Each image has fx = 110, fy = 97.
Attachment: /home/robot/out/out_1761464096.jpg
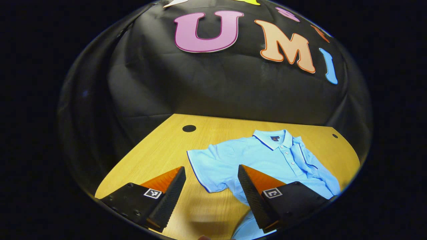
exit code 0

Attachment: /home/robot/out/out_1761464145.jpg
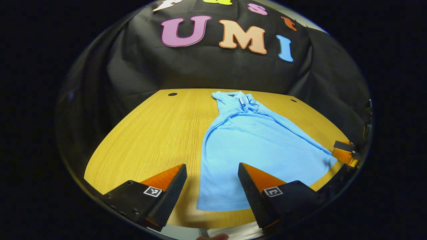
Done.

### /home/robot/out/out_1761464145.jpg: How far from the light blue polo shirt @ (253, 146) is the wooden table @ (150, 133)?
274 millimeters.

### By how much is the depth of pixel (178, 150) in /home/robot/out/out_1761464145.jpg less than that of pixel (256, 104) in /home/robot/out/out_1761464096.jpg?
216 millimeters.

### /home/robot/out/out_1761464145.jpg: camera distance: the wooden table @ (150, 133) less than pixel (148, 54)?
Yes.

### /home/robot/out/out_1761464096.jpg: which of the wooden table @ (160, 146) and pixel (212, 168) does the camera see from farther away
The wooden table @ (160, 146).

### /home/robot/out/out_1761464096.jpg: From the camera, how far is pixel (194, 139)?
321 millimeters.

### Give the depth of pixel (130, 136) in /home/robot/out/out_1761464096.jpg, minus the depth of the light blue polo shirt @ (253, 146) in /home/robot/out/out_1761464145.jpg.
289 millimeters.

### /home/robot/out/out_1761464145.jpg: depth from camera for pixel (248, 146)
238 millimeters.

